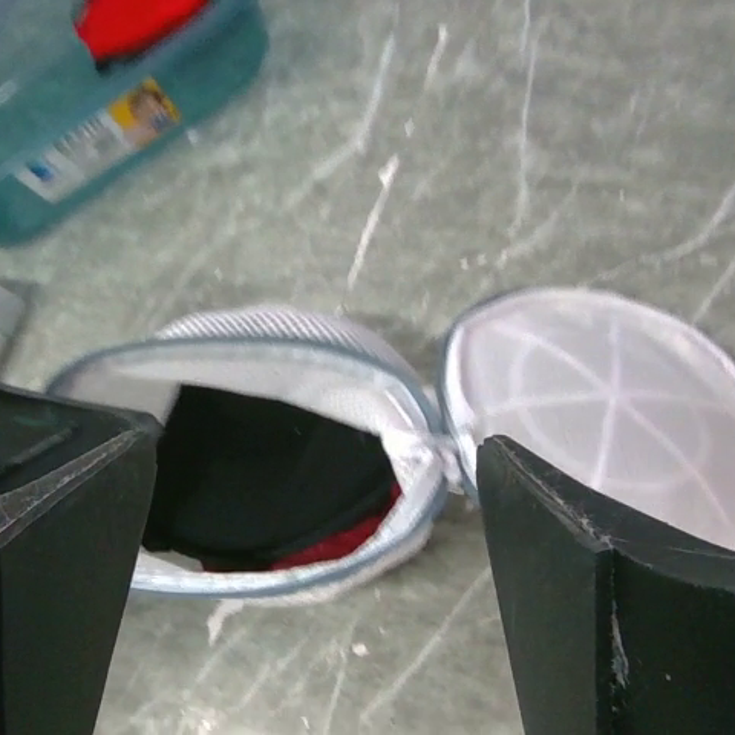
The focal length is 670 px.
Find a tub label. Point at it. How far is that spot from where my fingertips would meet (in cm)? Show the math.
Where the fingertips would meet: pixel (315, 448), depth: about 14.9 cm
Tub label: pixel (141, 115), depth: about 48.9 cm
Forward = object depth - fingertip depth = 48.9 - 14.9 = 34.0 cm
Right of the fingertips: about -14.2 cm
Down from the fingertips: about -20.3 cm
Straight-line distance = sqrt(forward^2 + right^2 + down^2) = sqrt(34.0^2 + (-14.2)^2 + (-20.3)^2) = 42.1 cm
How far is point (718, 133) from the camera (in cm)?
37.6
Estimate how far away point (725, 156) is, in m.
0.369
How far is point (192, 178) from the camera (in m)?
0.512
